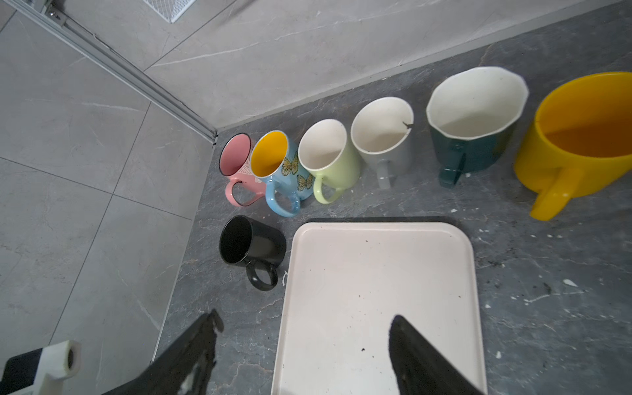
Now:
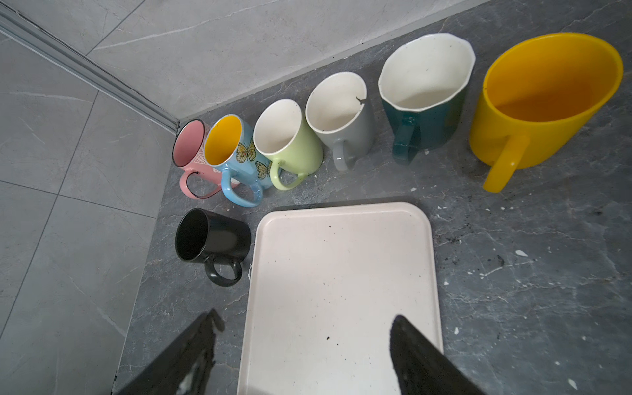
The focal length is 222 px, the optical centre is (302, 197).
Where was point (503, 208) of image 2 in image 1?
[550, 236]
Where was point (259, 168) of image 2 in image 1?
[299, 181]
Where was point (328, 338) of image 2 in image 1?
[363, 349]
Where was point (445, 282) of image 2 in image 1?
[487, 305]
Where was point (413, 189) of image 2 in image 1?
[453, 210]
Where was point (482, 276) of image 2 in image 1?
[527, 302]
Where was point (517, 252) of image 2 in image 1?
[566, 281]
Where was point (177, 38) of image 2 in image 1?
[227, 58]
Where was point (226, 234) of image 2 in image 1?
[264, 240]
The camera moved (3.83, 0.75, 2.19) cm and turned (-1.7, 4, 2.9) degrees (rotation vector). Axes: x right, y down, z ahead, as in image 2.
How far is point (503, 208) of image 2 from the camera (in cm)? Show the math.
Match in image 1: (550, 236)
Lens distortion: small
Without the rotation = (550, 236) rotated by (1.7, -4, -2.9) degrees = (518, 215)
Disparity in x = 518 - 503 = 15 px
Pixels from centre = 518 - 302 = 216 px
Depth = (focal length * move right - pixels from centre * move ahead) / disparity = (222 * 3.83 - 216 * 2.19) / 15 = (850.26 - 473.04) / 15 = 377.22 / 15 = 25.1 cm
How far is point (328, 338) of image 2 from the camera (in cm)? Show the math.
Match in image 1: (363, 349)
Lens distortion: small, but non-square pixels can throw off triangulation
Depth by eye: about 29.8 cm
